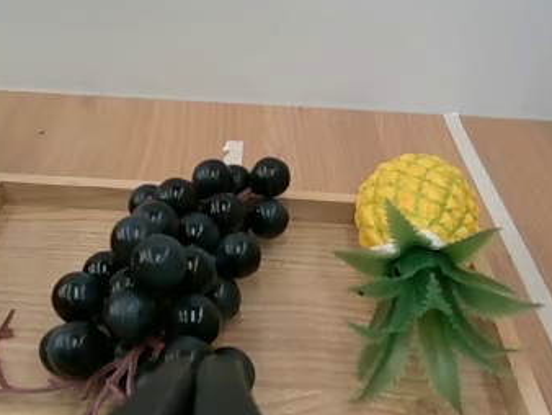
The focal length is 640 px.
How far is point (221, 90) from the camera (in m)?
0.48
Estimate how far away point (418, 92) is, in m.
0.48
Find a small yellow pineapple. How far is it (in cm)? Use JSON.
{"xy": [427, 188], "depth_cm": 28.4}
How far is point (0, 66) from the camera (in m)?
0.47
